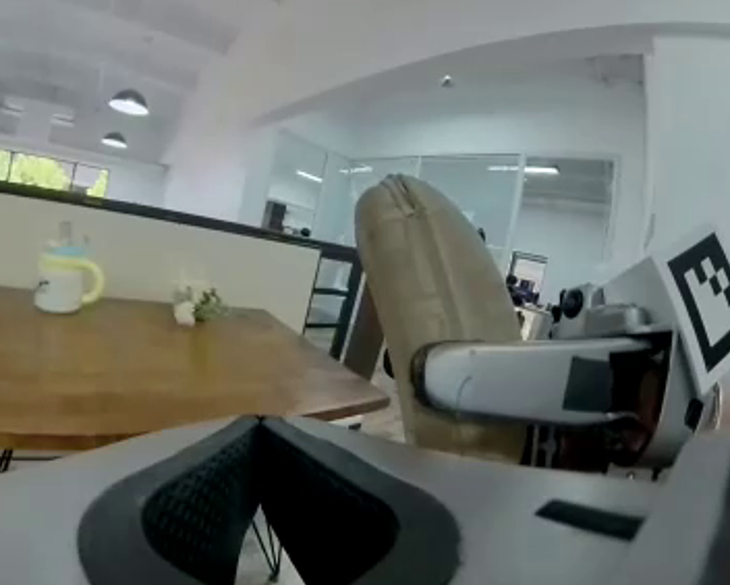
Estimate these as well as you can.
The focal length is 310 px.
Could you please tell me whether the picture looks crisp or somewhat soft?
Somewhat soft
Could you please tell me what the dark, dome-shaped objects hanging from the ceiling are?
They are pendant lamps.
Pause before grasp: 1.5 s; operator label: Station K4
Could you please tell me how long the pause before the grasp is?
1.5 s
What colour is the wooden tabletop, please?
Brown
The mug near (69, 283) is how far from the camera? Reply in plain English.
From the viewpoint of this photo, the mug near (69, 283) is 0.5 metres away.
